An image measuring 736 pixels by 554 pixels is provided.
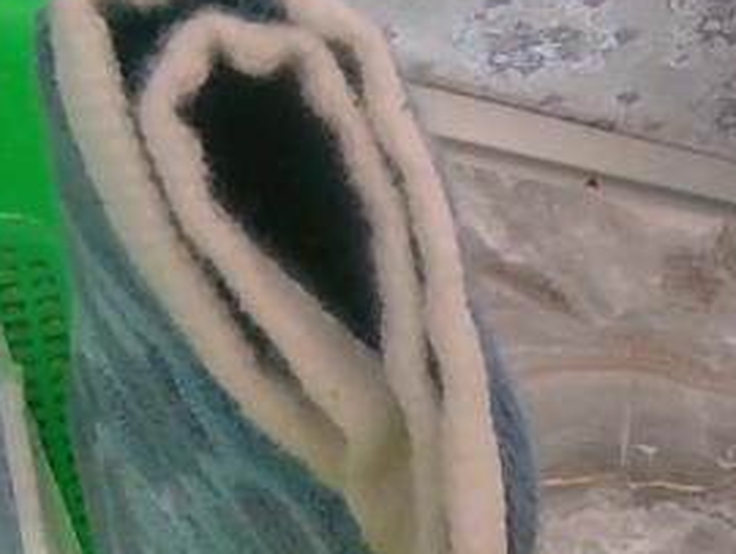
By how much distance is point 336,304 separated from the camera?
0.260 feet

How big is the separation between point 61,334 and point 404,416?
30.2cm

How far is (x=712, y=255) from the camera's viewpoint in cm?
47.6

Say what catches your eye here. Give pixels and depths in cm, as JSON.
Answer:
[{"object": "slate-blue towel", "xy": [276, 309], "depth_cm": 7.6}]

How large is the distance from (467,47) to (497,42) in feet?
0.041

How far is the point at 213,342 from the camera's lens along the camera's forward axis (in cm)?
7.9

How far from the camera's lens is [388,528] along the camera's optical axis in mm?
77

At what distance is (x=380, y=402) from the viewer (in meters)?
0.075

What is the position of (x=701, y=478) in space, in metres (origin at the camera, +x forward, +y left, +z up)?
(0.446, -0.141, -0.085)

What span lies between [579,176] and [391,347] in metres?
0.406

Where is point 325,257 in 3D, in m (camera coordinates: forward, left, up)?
(0.080, 0.003, 0.001)

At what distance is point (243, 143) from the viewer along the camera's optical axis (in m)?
0.082

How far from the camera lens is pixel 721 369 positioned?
1.518 ft

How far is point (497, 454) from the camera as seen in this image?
0.071m

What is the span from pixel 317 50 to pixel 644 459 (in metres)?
0.394

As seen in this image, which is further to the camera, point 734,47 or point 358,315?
point 734,47
